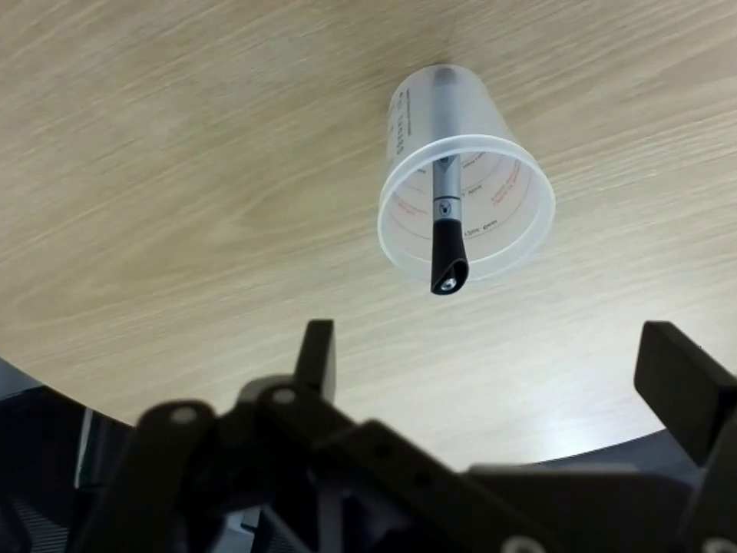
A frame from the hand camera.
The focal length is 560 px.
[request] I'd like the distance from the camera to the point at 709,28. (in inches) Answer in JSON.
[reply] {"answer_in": 13.1}
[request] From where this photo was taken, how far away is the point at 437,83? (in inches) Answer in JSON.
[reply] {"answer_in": 12.7}
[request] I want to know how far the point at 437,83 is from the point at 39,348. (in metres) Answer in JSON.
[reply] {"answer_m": 0.431}
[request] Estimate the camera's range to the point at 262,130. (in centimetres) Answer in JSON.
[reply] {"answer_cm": 36.9}
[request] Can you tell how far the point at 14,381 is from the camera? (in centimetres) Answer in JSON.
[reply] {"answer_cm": 155.5}
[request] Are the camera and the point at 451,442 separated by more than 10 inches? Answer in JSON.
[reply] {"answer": true}
